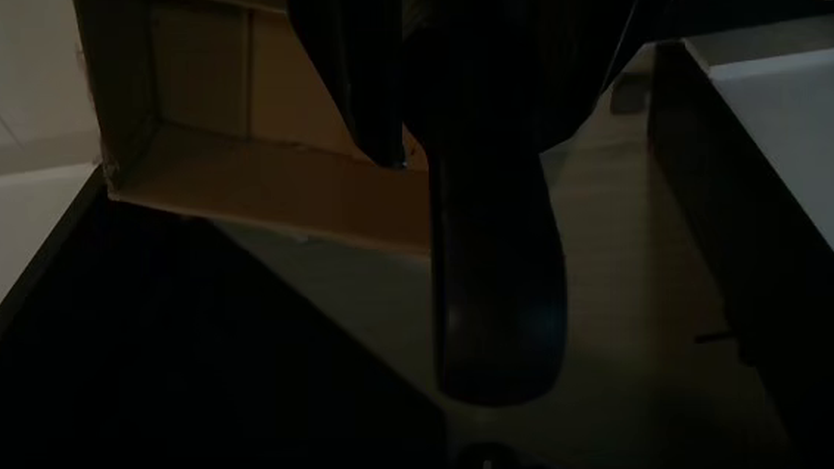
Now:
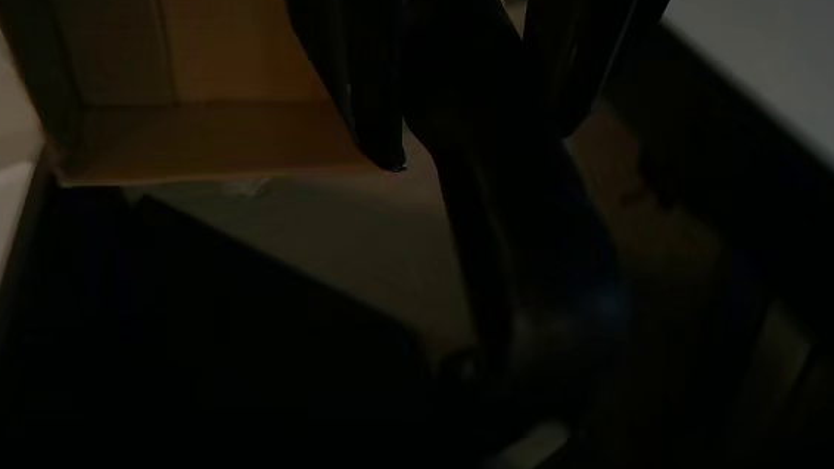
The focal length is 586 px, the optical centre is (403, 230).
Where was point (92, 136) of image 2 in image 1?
[156, 153]
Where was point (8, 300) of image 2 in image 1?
[18, 303]
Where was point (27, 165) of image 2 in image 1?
[90, 167]
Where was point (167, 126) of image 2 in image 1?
[232, 158]
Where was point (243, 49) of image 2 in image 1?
[326, 100]
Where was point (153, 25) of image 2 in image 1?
[242, 60]
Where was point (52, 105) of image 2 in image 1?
[120, 119]
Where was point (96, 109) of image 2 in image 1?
[171, 126]
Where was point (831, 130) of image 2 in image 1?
out of view
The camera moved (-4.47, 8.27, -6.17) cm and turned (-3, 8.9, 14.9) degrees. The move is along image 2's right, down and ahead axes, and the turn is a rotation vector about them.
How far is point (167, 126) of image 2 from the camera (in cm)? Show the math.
Match in image 1: (232, 158)
Lens distortion: small
Corrected for the turn = (232, 158) rotated by (3, -8.9, -14.9) degrees = (109, 184)
Shift in x = 109 - 167 = -58 px
Pixels from centre = 109 - 403 = -294 px
Depth = (focal length × move right - pixels from centre × move ahead) / shift = (586 × (-4.47) - (-294) × (-6.17)) / (-58) = (-2619.42 - 1813.98) / (-58) = -4433.4 / (-58) = 76.4 cm
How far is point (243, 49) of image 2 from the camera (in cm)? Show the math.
Match in image 1: (326, 100)
Lens distortion: small
Corrected for the turn = (326, 100) rotated by (3, -8.9, -14.9) degrees = (193, 100)
Shift in y = 100 - 49 = 51 px
Pixels from centre = 100 - 230 = -130 px
Depth = (focal length × move down - pixels from centre × move ahead) / shift = (586 × 8.27 - (-130) × (-6.17)) / 51 = (4846.22 - 802.1) / 51 = 4044.12 / 51 = 79.3 cm
